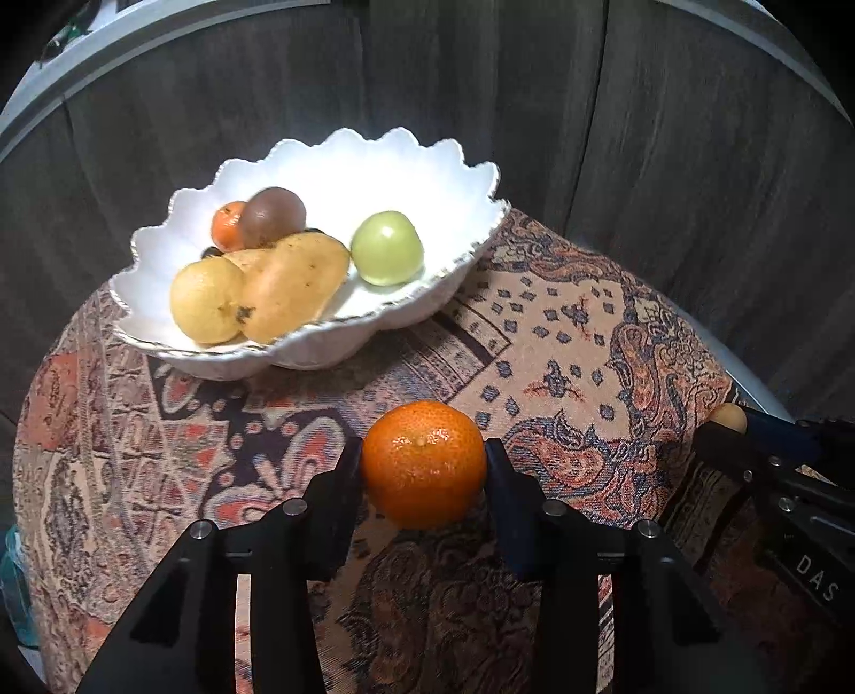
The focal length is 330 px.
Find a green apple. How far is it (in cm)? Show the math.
Pixel: (387, 255)
Endpoints: (355, 265), (419, 235)
Span in pixels = sqrt((419 - 355)**2 + (265 - 235)**2) = 71 px
True span ~ 4.2 cm
Depth = focal length * true span / span in pixels = 330 * 4.2 / 71 = 19.5 cm
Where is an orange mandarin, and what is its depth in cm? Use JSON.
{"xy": [423, 463], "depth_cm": 9.6}
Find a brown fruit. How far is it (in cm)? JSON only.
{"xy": [272, 215], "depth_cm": 19.9}
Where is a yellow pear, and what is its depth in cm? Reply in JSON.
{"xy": [290, 286], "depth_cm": 15.9}
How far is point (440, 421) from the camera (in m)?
0.106
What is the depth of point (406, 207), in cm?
25.0
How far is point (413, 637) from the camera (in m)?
0.103
